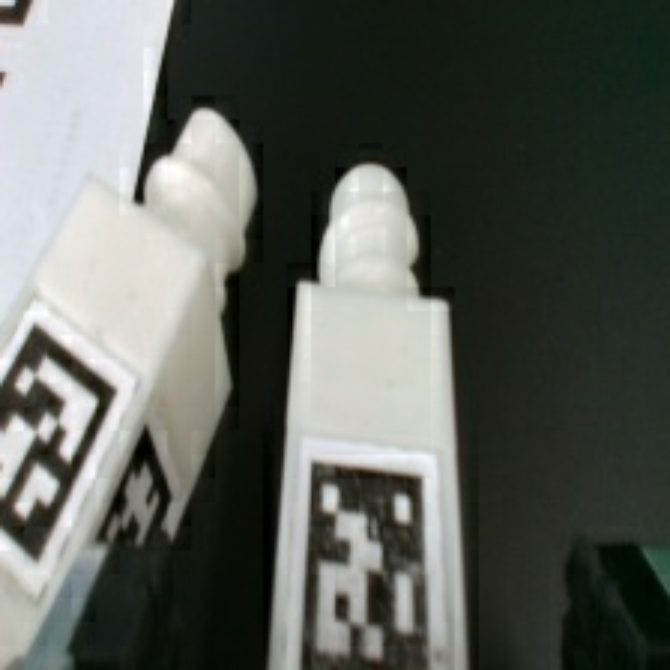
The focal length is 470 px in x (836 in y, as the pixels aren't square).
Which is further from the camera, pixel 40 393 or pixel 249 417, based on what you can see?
pixel 249 417

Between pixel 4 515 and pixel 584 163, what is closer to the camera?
pixel 4 515

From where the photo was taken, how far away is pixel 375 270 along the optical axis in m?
0.096

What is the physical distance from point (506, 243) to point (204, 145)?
0.084 m

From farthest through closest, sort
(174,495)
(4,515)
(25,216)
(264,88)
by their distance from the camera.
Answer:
(264,88), (25,216), (174,495), (4,515)

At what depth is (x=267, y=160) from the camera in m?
0.143

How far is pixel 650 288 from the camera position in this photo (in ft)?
0.439

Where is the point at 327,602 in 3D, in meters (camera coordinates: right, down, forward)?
(-0.002, 0.023, 0.069)

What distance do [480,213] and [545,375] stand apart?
3.3cm

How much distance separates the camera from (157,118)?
0.147 m

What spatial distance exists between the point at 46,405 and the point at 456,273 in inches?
3.89

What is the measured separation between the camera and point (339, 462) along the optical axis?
0.077m

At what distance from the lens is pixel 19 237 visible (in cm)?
13.0

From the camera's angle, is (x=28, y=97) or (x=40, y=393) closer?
(x=40, y=393)

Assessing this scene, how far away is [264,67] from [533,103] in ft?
0.293

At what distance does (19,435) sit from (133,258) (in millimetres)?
27

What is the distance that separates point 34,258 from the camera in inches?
5.00

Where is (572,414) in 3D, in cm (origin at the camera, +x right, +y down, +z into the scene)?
(5.9, 1.2, 12.0)

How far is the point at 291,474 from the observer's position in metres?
0.076

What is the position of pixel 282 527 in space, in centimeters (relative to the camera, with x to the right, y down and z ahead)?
(-0.9, 1.7, 7.3)

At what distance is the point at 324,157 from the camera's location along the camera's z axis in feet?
0.474

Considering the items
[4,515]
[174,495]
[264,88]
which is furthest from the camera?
[264,88]

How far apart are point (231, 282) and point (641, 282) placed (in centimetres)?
11.5
